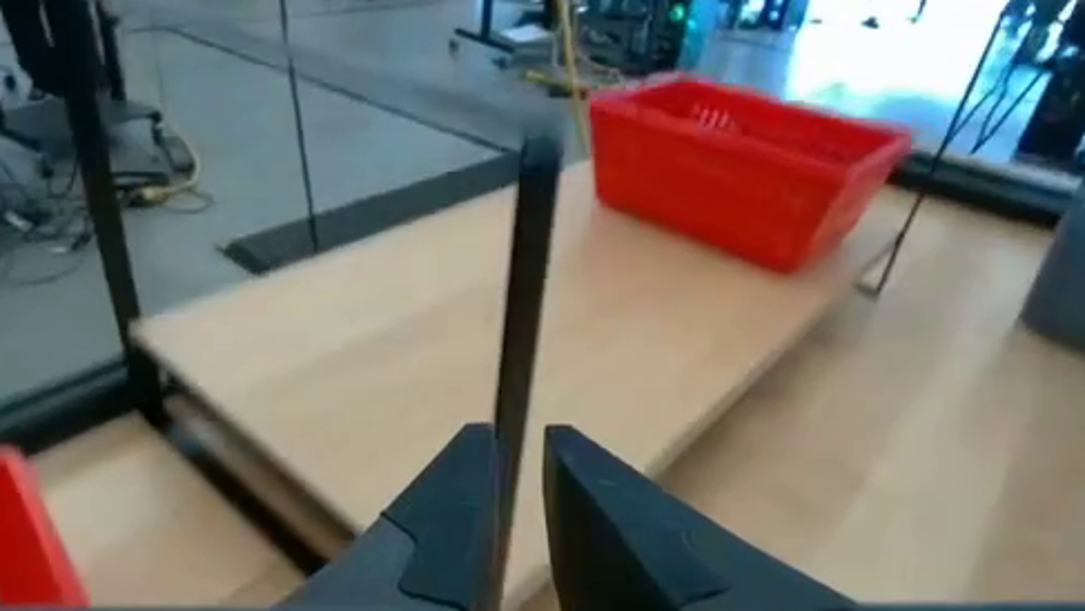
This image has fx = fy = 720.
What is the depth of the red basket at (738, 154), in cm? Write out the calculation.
Physical span ≈ 15.7 cm
Edges: (591, 139), (866, 206)
Span in the image = sqrt((866 - 591)^2 + (206 - 139)^2) = 283 px
Depth = focal length * physical span / span in the image = 720 * 15.7 / 283 = 39.9 cm
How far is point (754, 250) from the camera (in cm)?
39.0
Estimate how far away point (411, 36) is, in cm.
504.6
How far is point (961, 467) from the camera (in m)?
0.338
